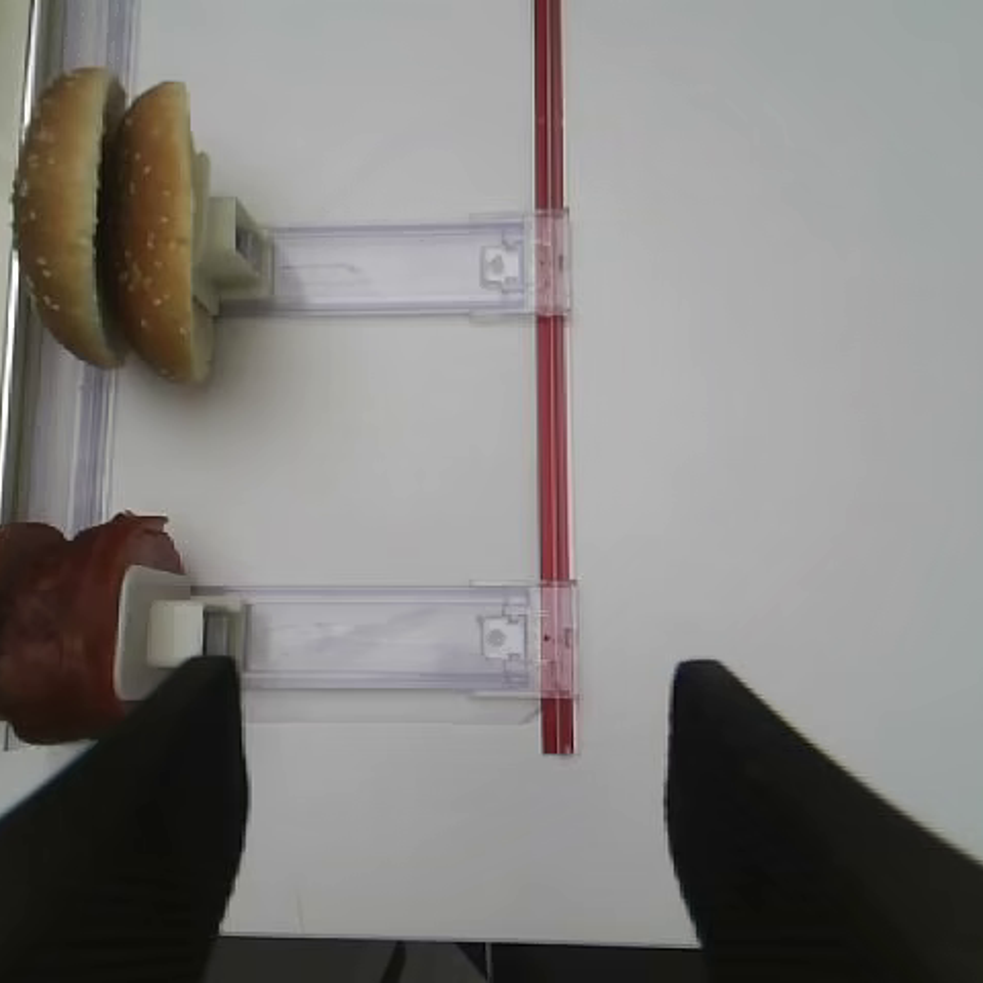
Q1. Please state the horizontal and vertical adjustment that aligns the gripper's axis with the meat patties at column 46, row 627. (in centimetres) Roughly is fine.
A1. 12 centimetres left, then 8 centimetres down

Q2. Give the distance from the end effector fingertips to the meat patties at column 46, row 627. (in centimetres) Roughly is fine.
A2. 20 centimetres

